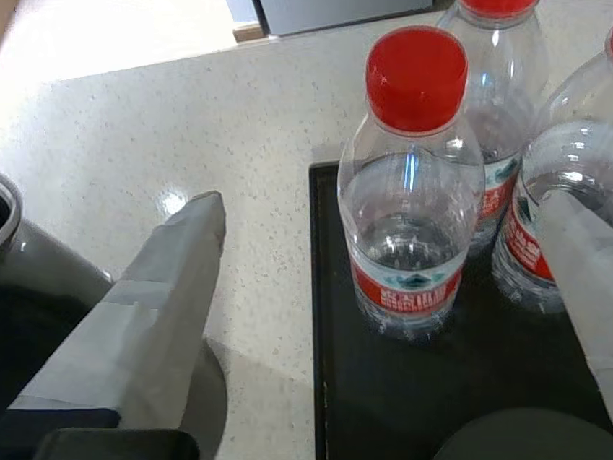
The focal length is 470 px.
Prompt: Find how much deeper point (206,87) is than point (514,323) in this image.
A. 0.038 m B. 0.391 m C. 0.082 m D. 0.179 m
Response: D.

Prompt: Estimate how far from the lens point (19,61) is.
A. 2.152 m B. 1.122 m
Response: A.

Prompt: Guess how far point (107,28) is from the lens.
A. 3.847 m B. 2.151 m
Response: B.

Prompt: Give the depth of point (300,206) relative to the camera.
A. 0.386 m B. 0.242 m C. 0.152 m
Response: A.

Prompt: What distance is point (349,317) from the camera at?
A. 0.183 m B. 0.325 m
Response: B.

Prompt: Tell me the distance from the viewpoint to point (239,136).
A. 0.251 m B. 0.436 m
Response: B.

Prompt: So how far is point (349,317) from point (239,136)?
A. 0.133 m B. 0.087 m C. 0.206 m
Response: C.

